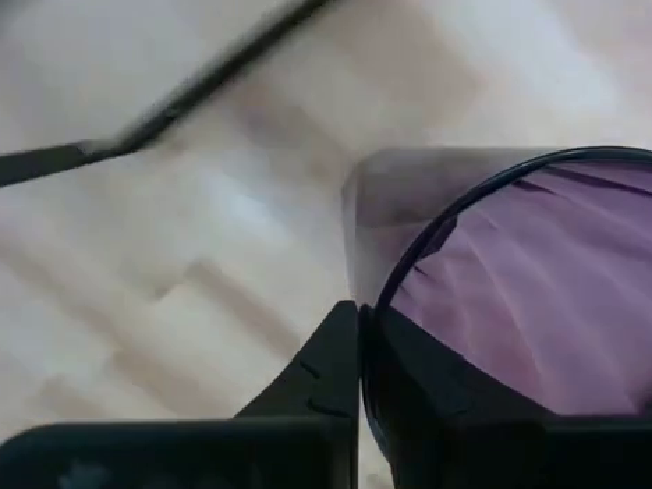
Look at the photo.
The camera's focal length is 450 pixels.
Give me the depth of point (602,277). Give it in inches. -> 5.2 in
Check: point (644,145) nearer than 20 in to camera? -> yes
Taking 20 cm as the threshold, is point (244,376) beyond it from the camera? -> yes
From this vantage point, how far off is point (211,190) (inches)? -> 10.3 in
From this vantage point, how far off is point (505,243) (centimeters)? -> 14.1 cm
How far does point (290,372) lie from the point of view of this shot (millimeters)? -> 70 mm
